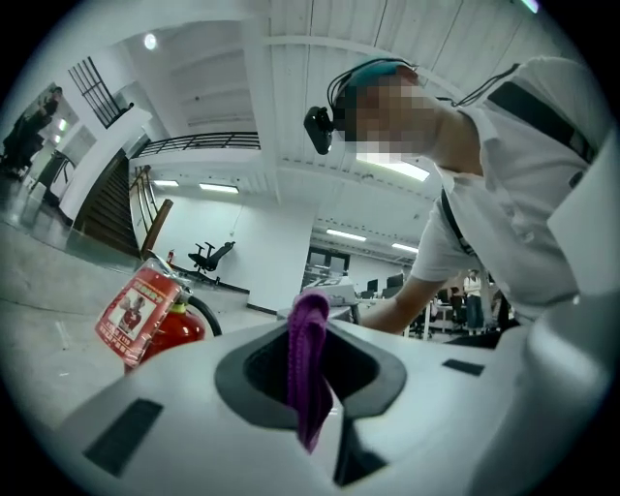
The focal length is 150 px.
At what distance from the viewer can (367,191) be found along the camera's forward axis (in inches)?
116.50

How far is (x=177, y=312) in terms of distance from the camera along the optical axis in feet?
0.56

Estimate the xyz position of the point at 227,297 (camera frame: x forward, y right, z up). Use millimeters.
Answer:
(1936, -1186, -747)

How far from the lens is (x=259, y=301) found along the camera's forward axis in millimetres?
2924

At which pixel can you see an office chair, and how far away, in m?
[212, 258], 2.626 m

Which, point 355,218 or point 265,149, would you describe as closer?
point 265,149

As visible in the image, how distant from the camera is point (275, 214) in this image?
3.62 meters

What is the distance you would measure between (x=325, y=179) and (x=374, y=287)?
3.20m

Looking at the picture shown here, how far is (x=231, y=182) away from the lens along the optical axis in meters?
3.37

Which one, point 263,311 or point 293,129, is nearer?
point 293,129

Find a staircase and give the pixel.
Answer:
(102,208)

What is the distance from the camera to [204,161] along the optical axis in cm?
247.0

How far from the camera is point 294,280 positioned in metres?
3.20

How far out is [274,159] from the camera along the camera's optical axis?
231.1 centimetres

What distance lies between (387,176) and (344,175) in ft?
2.76

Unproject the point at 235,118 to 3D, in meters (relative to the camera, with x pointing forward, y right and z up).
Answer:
(4.105, -2.702, 4.875)

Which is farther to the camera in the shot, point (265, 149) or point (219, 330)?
point (265, 149)

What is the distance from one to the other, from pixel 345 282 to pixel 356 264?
19.356ft

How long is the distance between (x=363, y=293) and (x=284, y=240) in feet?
9.31
